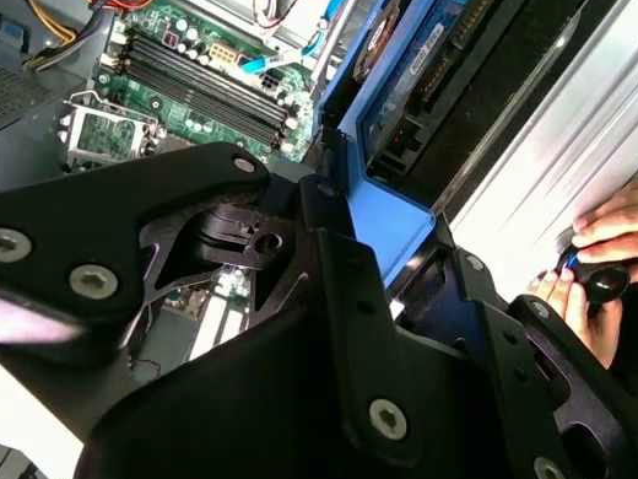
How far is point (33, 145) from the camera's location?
360 millimetres

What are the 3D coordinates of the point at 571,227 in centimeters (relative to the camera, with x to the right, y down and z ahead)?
(24.6, -1.1, 45.8)

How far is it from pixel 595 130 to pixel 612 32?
0.082 m

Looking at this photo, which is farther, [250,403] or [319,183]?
[319,183]

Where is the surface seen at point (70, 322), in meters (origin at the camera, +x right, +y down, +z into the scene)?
(-0.031, 0.010, 0.063)

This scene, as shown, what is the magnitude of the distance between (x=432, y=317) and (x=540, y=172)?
0.366 m

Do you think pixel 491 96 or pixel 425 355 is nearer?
pixel 425 355

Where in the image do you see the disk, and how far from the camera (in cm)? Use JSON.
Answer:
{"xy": [445, 38], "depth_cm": 11.5}

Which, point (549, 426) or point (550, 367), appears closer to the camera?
point (549, 426)

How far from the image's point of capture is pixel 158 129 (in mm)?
409

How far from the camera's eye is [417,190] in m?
0.133

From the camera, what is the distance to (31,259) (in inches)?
2.60

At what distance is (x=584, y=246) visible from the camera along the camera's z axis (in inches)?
17.23

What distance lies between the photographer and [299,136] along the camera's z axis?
1.330 feet

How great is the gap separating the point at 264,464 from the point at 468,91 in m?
0.098

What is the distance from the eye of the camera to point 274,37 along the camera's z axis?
37.5cm

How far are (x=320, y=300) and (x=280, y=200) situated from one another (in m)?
0.036

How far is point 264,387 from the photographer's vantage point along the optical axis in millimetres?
70
